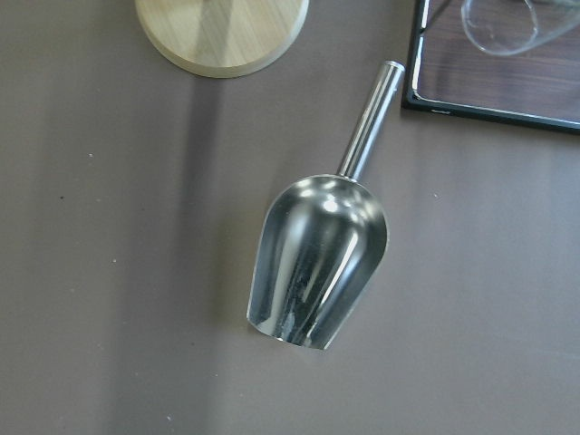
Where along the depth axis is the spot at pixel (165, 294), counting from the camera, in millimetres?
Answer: 356 millimetres.
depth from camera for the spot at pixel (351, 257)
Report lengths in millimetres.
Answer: 335 millimetres.
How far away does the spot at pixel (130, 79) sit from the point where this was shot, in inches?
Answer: 14.3 inches.
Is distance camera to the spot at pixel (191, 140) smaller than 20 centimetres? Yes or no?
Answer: No.
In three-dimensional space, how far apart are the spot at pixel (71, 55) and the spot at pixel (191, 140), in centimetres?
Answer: 12.8 centimetres.
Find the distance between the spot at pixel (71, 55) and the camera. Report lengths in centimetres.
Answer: 36.3 centimetres.
